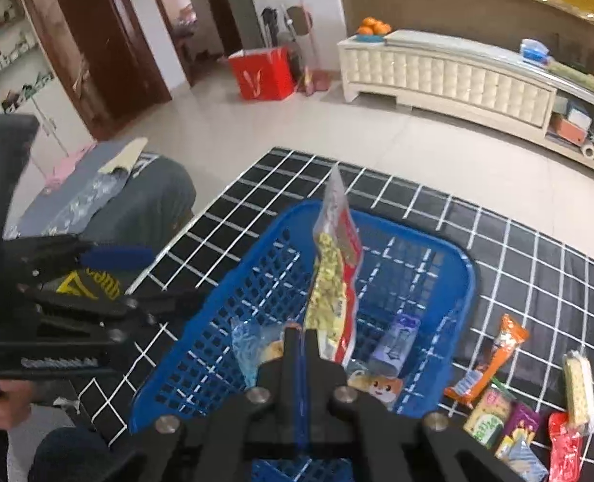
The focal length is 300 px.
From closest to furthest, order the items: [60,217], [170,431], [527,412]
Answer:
[170,431]
[527,412]
[60,217]

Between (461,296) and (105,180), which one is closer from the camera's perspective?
(461,296)

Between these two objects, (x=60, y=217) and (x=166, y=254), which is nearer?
(x=166, y=254)

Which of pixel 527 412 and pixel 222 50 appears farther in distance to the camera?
pixel 222 50

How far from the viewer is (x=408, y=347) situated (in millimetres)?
240

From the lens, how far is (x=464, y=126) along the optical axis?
121.8cm

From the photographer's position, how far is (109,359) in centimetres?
9.0

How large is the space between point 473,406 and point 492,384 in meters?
0.029

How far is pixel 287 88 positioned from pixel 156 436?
77.68 inches

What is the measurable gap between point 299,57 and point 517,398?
2050mm

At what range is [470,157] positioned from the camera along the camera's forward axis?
1075 millimetres

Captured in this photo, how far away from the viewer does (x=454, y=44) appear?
100.5cm

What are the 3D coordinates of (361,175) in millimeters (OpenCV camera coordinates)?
(103, -107, 460)

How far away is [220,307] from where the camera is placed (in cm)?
21.6

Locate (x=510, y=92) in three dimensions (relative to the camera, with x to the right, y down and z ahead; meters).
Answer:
(0.961, -0.697, 0.949)

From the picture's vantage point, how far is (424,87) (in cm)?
122.6

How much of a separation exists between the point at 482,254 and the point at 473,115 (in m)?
1.220

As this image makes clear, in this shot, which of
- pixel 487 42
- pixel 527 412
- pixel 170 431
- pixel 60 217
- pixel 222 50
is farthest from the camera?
pixel 222 50

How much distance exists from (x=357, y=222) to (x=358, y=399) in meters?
0.182

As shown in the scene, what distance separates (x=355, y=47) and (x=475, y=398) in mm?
1561

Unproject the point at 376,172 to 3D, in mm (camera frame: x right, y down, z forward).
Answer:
(129, -113, 458)

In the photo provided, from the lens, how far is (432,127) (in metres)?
1.253

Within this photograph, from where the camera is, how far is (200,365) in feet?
0.699
